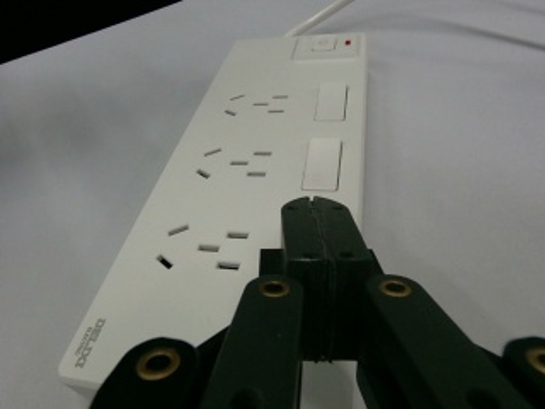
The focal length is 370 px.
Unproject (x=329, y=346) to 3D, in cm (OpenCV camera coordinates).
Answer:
(1.2, 2.9, 7.6)

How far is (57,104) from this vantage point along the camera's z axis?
271mm

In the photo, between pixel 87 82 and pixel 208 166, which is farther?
pixel 87 82

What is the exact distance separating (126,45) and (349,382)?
33.5 cm

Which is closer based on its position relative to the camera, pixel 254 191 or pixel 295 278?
pixel 295 278

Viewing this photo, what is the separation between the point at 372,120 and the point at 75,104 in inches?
8.19

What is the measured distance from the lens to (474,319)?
0.395 feet

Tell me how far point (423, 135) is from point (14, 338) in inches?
7.92

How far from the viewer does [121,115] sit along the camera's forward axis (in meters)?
0.247

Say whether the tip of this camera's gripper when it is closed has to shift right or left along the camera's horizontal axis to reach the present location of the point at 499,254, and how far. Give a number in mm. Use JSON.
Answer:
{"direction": "right", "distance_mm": 73}

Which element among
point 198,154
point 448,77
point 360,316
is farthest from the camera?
point 448,77

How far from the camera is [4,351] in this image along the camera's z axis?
140 mm

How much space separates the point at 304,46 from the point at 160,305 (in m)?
0.167

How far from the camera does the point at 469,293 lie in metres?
0.127

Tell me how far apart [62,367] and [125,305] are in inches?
0.91

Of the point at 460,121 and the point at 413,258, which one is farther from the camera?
the point at 460,121

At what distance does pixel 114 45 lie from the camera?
0.332 metres

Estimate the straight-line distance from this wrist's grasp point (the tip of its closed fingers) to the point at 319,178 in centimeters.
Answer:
3.5

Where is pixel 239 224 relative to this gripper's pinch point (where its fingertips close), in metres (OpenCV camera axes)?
(-0.023, 0.001, 0.022)

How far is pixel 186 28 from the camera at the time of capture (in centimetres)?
33.4

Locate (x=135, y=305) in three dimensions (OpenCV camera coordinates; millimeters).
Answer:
(-43, 32, 118)

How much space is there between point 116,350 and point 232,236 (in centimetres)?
5.1

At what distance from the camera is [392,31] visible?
0.267 m

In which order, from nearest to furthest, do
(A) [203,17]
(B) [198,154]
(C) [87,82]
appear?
1. (B) [198,154]
2. (C) [87,82]
3. (A) [203,17]

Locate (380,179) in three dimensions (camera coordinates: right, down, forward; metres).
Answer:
(0.050, -0.011, 0.170)

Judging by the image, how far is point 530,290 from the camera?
12.4 cm

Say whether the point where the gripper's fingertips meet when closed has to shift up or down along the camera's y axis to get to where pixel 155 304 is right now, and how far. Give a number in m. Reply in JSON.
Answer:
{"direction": "down", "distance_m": 0.025}
